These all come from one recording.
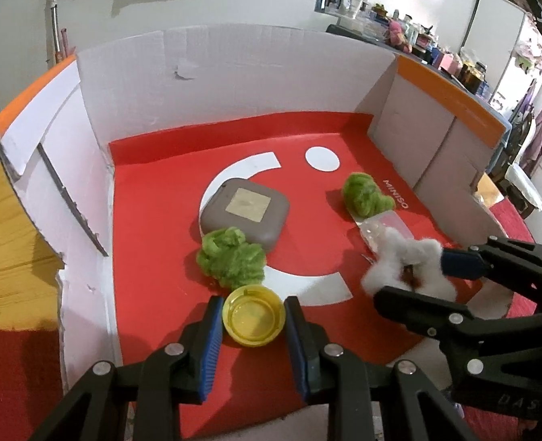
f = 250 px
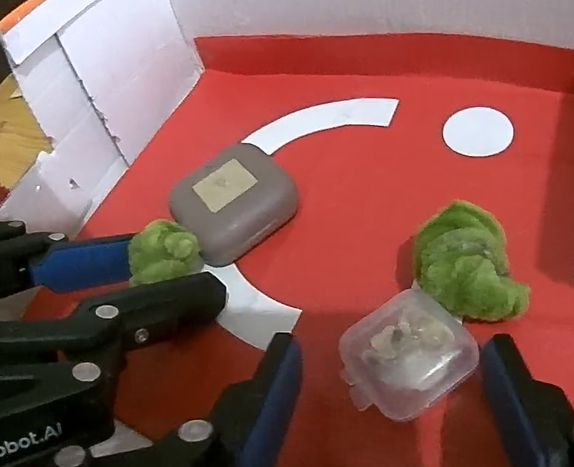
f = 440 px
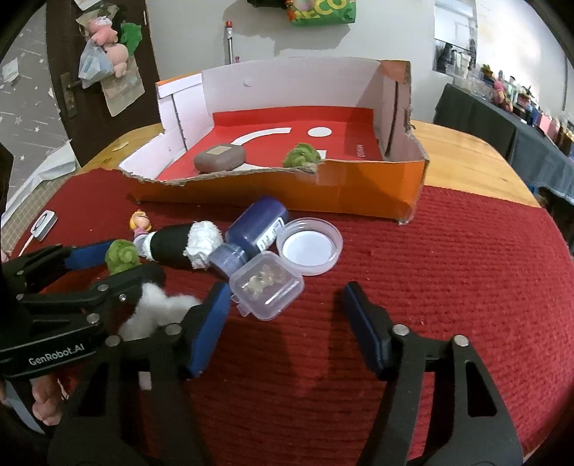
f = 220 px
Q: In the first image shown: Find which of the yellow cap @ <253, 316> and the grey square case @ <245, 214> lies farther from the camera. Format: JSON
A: {"value": "grey square case"}
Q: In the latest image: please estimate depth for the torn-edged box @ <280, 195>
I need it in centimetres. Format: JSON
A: {"value_cm": 15.0}
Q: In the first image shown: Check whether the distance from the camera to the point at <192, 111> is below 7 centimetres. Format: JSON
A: {"value": false}
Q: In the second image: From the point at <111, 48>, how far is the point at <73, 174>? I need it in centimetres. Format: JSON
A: {"value_cm": 6.9}
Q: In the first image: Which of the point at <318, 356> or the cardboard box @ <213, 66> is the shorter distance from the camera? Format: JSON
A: {"value": "point at <318, 356>"}
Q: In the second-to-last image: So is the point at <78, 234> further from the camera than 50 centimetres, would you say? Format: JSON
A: {"value": false}
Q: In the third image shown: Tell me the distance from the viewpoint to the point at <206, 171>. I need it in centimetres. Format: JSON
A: {"value_cm": 21.3}
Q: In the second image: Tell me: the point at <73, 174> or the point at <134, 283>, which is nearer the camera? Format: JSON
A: {"value": "point at <134, 283>"}
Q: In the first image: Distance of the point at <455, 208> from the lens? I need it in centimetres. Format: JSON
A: {"value_cm": 17.4}
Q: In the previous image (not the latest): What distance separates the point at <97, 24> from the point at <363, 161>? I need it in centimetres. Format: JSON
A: {"value_cm": 15.8}
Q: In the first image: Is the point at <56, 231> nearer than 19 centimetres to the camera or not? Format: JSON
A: {"value": true}
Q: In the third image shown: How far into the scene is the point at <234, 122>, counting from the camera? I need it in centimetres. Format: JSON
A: {"value_cm": 32.3}
